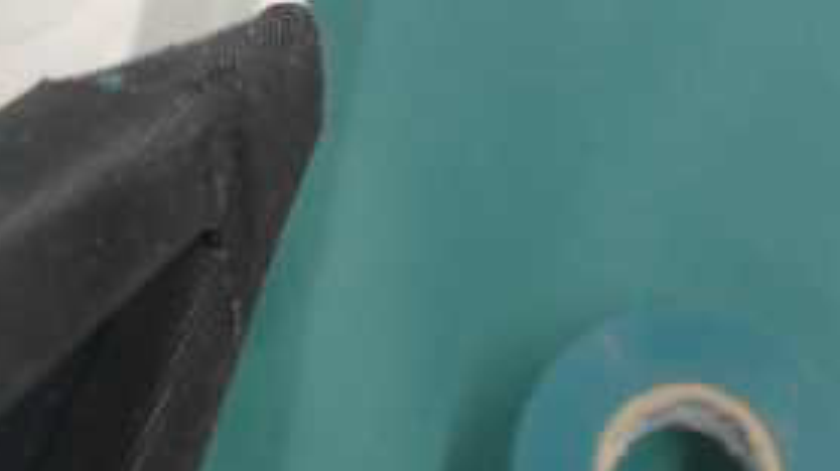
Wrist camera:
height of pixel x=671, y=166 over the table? Approx. 0.000 m.
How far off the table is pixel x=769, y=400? Approx. 0.018 m.
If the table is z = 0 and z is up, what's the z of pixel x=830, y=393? Approx. 0.019 m.
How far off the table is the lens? Approx. 0.401 m.
